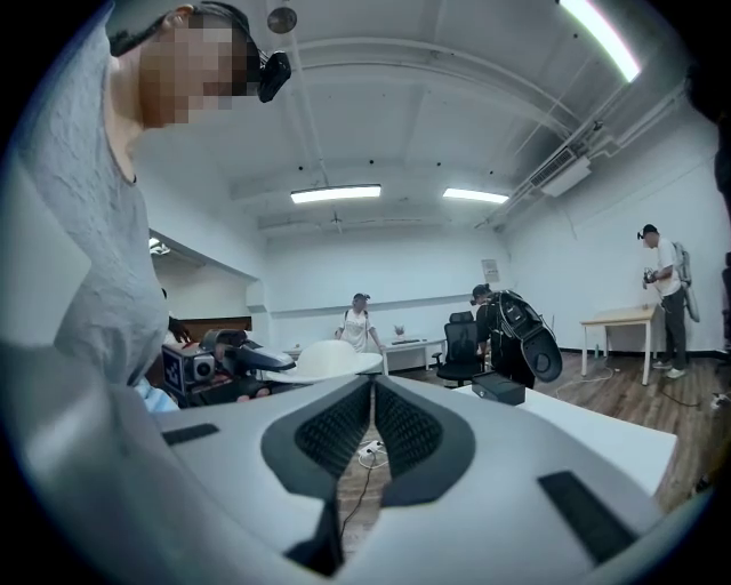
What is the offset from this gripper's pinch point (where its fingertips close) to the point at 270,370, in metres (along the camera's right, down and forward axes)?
(-0.117, 0.047, 0.082)

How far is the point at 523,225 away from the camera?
2832 millimetres

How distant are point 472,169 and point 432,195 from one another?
32.42 inches

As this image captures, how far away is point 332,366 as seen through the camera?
188 millimetres

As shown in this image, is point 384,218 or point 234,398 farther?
point 384,218

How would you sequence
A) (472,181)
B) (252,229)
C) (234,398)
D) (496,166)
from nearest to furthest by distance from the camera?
(234,398) → (496,166) → (472,181) → (252,229)

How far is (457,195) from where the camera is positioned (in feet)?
6.898

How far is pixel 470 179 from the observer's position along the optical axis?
2410mm

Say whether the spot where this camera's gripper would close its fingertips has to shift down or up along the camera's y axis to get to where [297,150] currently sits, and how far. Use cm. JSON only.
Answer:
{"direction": "up", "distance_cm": 190.7}

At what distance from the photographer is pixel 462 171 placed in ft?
7.443

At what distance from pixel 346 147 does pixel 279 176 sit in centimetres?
110.8

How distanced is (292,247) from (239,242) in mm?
1081

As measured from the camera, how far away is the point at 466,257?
339.8cm

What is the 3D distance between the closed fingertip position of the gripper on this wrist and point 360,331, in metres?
2.406

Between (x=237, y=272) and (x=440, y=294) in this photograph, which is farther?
(x=440, y=294)

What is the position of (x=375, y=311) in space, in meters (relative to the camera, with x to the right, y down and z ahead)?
(0.115, 0.387, 3.205)

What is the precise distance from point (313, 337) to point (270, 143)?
3149 millimetres

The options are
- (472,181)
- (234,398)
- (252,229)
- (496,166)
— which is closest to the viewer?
(234,398)

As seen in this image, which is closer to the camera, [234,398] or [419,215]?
[234,398]

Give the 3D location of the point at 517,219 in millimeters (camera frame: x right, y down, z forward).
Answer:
(3274, -1557, 2950)

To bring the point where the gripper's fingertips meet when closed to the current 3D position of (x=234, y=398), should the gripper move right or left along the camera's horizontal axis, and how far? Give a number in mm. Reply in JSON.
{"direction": "left", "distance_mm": 170}

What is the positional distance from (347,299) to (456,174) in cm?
288.3

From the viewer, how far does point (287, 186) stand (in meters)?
2.242

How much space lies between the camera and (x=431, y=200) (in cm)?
291.5

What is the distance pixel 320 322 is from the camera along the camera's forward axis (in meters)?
3.162

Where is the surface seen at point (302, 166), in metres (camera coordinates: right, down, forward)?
(-0.962, -1.790, 2.082)

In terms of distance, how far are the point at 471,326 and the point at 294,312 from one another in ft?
9.816
